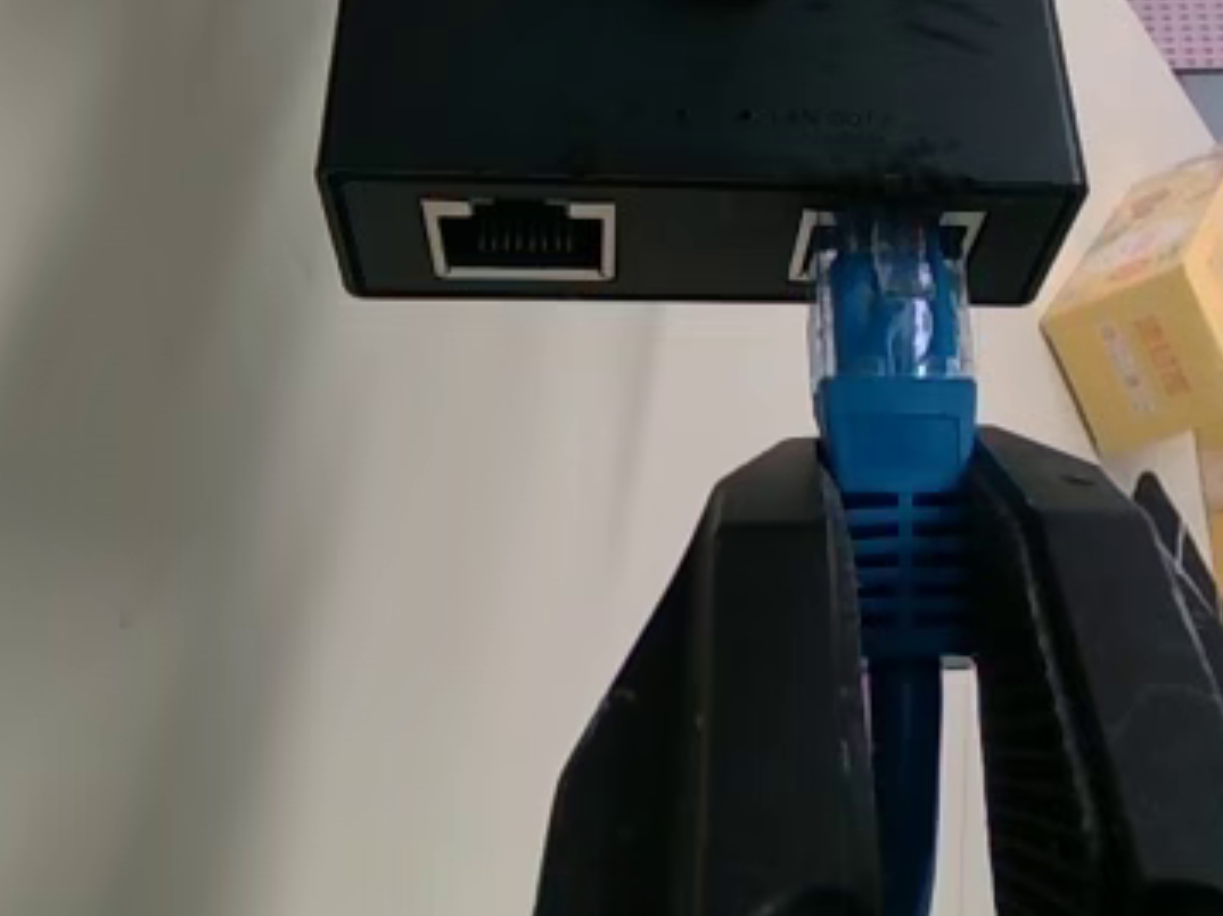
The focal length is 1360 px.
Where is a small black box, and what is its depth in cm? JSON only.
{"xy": [565, 117], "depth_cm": 10.6}
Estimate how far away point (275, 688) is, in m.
0.199
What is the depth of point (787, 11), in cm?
11.2
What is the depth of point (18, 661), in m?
0.171
